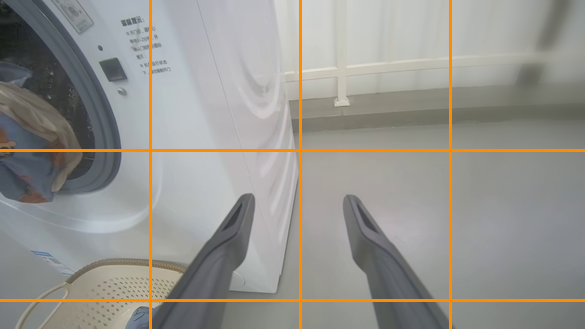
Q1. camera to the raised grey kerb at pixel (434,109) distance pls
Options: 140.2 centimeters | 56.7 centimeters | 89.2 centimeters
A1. 89.2 centimeters

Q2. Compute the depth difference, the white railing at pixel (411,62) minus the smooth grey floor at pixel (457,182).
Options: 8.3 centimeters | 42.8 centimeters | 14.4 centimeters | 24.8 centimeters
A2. 24.8 centimeters

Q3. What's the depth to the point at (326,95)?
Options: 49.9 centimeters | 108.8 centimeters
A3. 108.8 centimeters

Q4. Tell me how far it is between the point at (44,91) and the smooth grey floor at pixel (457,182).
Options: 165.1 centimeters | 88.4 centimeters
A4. 88.4 centimeters

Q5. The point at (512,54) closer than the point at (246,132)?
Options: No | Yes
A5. No

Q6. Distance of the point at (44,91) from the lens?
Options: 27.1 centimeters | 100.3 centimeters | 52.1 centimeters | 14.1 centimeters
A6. 27.1 centimeters

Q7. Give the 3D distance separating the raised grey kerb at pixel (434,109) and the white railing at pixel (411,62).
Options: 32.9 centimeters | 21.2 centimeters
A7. 21.2 centimeters

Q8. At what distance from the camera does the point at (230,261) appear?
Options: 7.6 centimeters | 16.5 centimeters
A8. 7.6 centimeters

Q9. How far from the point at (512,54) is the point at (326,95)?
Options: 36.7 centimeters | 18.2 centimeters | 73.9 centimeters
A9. 73.9 centimeters

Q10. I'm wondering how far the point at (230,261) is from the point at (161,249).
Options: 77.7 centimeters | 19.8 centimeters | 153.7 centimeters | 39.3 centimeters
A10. 39.3 centimeters

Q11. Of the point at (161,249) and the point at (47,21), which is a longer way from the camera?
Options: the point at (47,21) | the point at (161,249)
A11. the point at (161,249)

